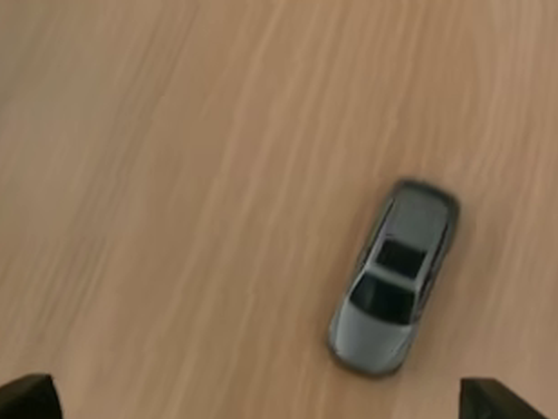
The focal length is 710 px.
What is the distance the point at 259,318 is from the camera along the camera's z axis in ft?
0.768

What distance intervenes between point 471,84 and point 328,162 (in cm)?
6.3

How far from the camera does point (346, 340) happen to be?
0.715 ft

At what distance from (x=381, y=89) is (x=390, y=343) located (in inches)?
3.80

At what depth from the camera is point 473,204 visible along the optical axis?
24.6 cm

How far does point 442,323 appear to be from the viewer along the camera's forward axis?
233 millimetres

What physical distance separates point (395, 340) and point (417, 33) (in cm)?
12.1

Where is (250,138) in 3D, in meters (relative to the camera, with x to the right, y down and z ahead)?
(-0.010, -0.025, 0.254)

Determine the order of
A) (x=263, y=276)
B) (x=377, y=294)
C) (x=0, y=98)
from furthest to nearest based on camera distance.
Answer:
1. (x=0, y=98)
2. (x=263, y=276)
3. (x=377, y=294)

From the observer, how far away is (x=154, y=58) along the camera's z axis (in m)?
0.264

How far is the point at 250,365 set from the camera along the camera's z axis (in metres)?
0.230

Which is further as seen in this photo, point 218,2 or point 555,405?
point 218,2

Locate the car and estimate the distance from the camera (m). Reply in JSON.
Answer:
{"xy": [390, 272], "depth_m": 0.216}

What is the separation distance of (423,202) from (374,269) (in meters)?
0.029

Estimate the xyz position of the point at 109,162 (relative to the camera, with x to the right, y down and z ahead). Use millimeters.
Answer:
(-59, -16, 251)

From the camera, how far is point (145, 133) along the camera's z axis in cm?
25.5

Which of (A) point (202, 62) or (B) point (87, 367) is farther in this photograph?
(A) point (202, 62)

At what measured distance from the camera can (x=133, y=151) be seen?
0.828 feet
